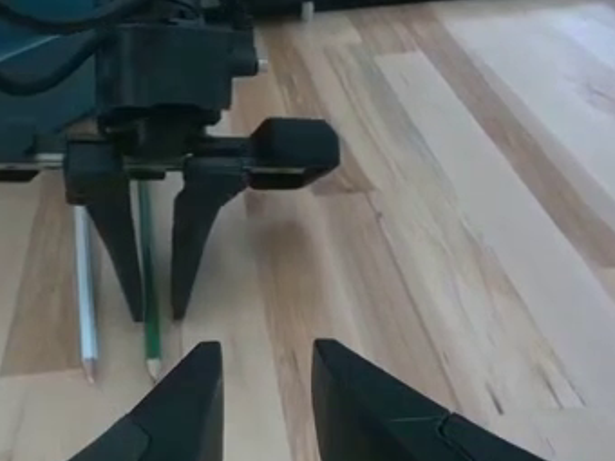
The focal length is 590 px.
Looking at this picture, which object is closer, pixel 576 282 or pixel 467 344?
pixel 467 344

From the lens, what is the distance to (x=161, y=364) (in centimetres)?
27.6

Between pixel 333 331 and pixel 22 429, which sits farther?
pixel 333 331

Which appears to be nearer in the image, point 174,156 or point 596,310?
point 174,156

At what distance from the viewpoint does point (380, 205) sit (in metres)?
0.377

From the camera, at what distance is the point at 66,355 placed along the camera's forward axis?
0.903ft

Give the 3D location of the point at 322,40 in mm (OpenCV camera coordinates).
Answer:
(12, -174, 558)

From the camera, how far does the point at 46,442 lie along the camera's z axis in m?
0.239

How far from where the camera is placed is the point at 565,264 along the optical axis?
0.343m

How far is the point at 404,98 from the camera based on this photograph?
1.568 ft

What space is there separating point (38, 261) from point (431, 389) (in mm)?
224

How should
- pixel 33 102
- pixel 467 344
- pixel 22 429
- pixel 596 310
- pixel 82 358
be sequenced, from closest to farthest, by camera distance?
pixel 22 429, pixel 82 358, pixel 467 344, pixel 596 310, pixel 33 102

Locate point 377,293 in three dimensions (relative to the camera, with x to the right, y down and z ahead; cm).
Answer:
(3.5, 3.4, 31.9)

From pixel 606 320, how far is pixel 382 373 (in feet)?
0.856

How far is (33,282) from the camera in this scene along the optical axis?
1.020 ft

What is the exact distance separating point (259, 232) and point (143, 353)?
4.21 inches

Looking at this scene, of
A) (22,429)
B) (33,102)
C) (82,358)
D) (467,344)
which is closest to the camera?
(22,429)

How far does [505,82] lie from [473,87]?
2.9 cm

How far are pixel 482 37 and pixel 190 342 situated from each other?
16.48 inches

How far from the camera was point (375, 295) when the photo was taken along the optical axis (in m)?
0.319

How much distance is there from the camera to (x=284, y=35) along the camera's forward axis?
1.851 feet

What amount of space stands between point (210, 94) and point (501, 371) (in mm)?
183

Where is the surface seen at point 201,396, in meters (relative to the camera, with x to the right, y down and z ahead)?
(-0.014, 0.023, 0.078)
